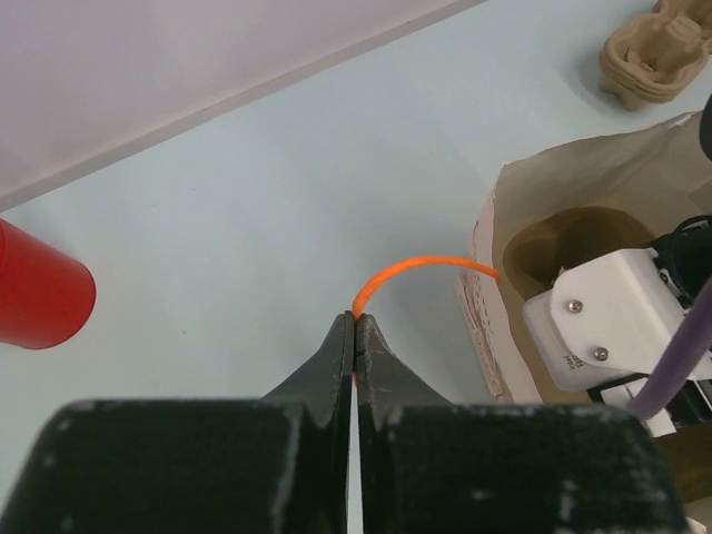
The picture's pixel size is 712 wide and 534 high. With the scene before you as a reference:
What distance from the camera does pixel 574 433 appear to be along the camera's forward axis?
3.3cm

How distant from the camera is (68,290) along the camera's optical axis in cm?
43.0

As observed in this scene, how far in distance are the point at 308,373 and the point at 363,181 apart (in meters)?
0.451

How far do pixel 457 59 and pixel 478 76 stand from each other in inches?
1.53

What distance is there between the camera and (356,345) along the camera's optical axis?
0.367ft

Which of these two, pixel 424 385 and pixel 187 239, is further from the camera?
pixel 187 239

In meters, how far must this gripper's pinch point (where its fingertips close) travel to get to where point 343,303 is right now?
0.327

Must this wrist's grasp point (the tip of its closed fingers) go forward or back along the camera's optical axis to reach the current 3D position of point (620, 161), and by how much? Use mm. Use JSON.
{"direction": "forward", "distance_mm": 129}

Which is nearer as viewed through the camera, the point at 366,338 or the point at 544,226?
the point at 366,338

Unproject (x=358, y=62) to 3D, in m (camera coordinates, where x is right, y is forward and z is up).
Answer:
(-0.002, 0.585, 0.281)

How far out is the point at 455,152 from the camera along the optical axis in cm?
53.9

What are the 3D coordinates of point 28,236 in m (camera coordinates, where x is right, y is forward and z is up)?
(-0.308, 0.399, 0.032)

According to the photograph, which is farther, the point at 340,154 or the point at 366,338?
the point at 340,154

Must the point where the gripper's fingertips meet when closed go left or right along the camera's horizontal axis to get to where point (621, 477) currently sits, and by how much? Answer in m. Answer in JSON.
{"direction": "right", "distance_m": 0.021}

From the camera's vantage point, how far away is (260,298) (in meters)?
0.477

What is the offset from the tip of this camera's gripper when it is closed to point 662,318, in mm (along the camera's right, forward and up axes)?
(112, 7, 0)

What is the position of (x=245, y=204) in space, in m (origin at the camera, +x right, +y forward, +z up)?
(-0.136, 0.514, 0.078)

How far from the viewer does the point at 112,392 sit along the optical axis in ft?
1.456

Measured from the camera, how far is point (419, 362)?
456 millimetres

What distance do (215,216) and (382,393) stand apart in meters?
0.470

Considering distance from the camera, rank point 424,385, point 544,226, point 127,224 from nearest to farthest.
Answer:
point 424,385 < point 544,226 < point 127,224

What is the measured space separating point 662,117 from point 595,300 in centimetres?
54.0

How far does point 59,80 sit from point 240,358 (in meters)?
0.348

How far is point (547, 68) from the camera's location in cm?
58.5

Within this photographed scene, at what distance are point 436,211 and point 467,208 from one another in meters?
0.037

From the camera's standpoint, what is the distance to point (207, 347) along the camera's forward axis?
45.9 centimetres

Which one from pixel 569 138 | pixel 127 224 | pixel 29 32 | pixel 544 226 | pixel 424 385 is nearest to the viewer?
pixel 424 385
